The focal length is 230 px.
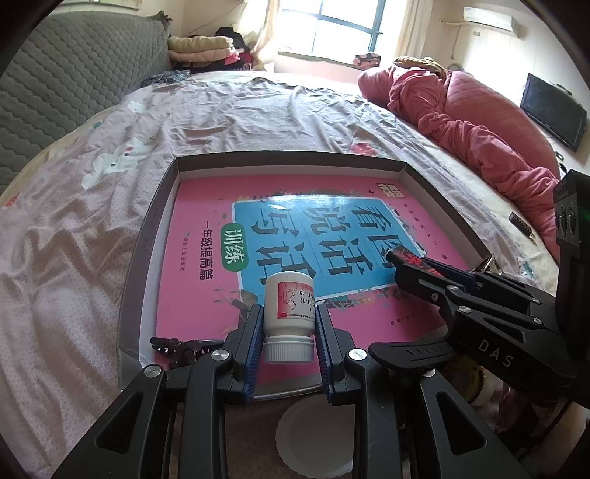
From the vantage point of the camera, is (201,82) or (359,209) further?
(201,82)

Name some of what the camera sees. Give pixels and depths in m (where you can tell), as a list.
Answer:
- shallow grey tray (148, 236): 0.140 m
- black hair clip (177, 348): 0.099 m
- bed (92, 221)
- pink quilt (479, 129)
- white pill bottle (288, 306): 0.107 m
- pink book (207, 295): 0.141 m

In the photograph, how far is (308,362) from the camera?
0.100m

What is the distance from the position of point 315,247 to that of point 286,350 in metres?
0.099

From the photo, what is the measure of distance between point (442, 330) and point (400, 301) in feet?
0.141

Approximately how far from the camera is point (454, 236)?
0.697ft

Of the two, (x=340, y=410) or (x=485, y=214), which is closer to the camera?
(x=340, y=410)

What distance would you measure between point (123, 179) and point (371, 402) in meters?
0.315

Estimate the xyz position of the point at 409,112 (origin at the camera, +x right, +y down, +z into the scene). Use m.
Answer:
(0.453, -0.537, 0.664)

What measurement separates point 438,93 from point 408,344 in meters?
1.032

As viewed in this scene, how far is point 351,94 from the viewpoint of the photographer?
0.796 meters

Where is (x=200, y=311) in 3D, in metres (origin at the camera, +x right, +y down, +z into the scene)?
(-0.057, 0.037, 0.132)

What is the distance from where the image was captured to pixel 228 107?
1.433ft

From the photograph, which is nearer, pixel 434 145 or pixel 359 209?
pixel 359 209

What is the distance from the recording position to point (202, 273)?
0.498 ft

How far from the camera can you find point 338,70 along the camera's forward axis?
6.812ft

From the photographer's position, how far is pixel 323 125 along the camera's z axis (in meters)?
0.421

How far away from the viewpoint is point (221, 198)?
0.689 feet
